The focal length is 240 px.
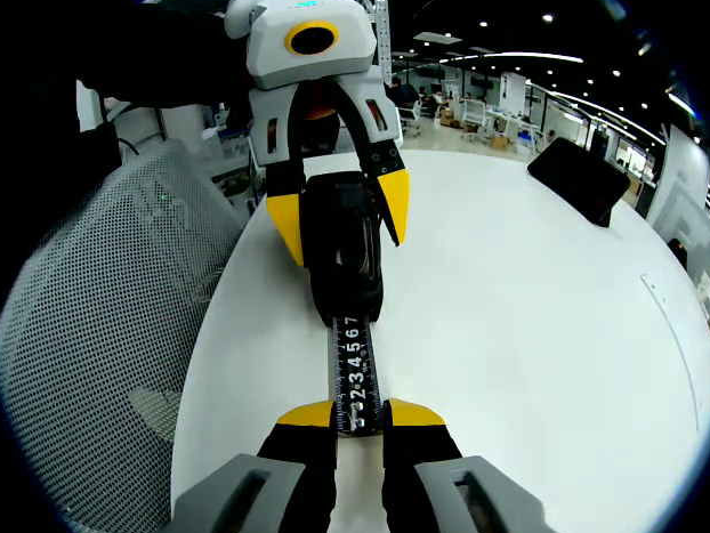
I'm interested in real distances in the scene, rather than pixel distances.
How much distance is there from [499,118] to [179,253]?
5.075m

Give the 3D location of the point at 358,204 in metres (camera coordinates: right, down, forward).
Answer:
(0.002, -0.035, 0.135)

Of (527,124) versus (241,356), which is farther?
(527,124)

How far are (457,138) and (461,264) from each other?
14.212 ft

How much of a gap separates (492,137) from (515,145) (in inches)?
26.52

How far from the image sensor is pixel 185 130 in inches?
59.21

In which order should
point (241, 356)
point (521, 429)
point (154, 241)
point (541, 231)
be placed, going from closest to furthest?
1. point (521, 429)
2. point (241, 356)
3. point (154, 241)
4. point (541, 231)

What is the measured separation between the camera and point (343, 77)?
11.7cm

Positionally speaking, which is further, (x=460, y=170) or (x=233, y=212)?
(x=460, y=170)

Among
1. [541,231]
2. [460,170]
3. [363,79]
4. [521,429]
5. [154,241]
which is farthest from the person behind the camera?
[460,170]

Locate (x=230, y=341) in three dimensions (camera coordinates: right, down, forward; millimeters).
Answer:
(-94, 55, 157)

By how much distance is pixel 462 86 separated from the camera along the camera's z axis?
3.999 metres

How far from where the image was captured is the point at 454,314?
163 mm

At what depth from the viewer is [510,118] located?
3.205m

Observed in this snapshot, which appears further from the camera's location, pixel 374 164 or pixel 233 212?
pixel 233 212

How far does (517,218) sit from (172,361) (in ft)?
1.378

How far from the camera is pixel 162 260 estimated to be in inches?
7.12

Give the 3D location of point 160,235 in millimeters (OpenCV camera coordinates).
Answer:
(-196, -35, 185)

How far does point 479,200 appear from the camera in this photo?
304 mm

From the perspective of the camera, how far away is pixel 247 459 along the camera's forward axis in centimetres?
4.7

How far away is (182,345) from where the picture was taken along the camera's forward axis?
0.172 m

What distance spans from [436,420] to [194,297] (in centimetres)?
23.5

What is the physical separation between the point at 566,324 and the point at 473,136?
4.884 meters
